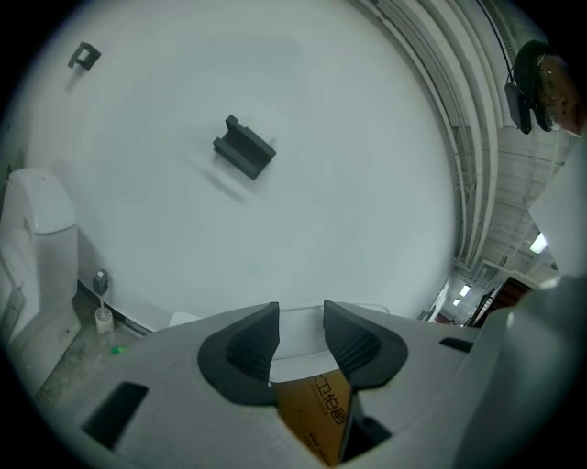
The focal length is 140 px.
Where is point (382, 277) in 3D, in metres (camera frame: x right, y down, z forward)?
(0.628, 0.313, 0.907)

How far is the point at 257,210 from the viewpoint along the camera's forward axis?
47.4 cm

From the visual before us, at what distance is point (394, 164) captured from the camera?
63.9cm

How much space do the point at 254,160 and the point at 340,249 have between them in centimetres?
53.9

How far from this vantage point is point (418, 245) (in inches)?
39.92

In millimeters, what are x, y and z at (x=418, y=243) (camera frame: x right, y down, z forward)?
(1073, 74, 999)

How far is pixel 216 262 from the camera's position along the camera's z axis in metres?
0.472

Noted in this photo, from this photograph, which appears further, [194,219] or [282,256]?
[282,256]

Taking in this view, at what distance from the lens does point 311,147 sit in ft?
1.538

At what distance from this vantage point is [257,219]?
0.483 meters

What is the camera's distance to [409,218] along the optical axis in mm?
830

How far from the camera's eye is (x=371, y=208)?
2.168 feet

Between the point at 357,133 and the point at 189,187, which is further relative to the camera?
the point at 357,133

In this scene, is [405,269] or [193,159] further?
[405,269]

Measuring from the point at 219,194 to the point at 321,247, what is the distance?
0.464m

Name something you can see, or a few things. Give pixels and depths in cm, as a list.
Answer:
- dark bracket [246,148]: 36.1 cm

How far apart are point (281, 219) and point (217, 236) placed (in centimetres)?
23.9

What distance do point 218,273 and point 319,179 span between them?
54.3cm
